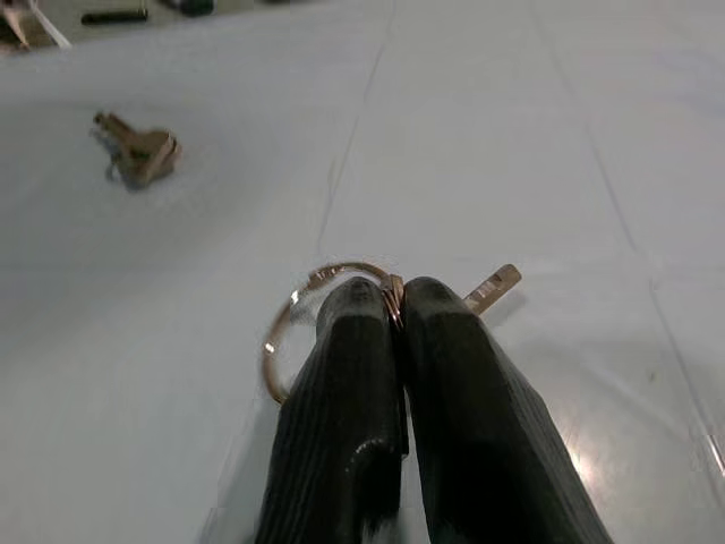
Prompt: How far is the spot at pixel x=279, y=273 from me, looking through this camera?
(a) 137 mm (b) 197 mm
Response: a

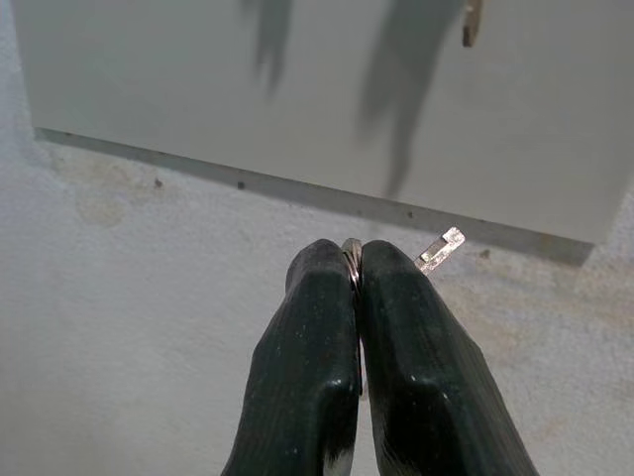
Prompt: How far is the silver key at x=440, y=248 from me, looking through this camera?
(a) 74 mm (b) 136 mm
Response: b

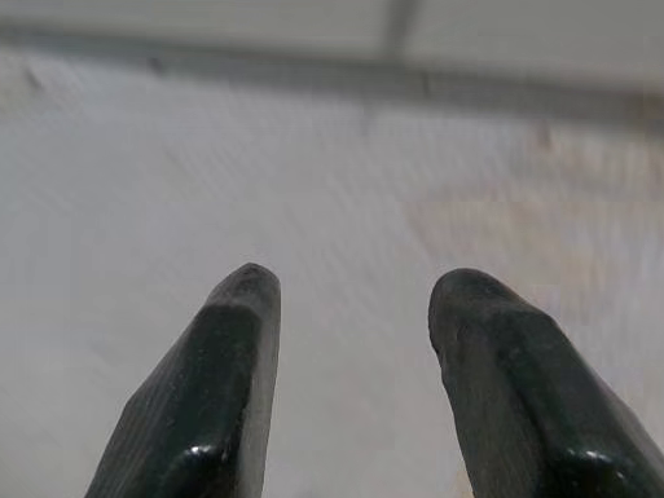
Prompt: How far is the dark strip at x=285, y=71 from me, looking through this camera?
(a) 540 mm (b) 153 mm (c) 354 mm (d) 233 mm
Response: b

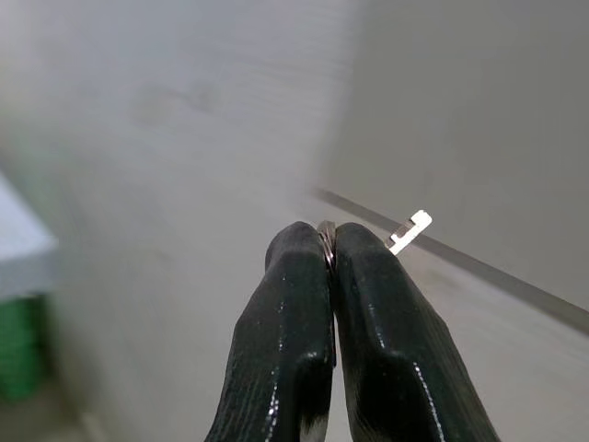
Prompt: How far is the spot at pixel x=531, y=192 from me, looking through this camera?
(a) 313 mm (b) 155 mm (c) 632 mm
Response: b

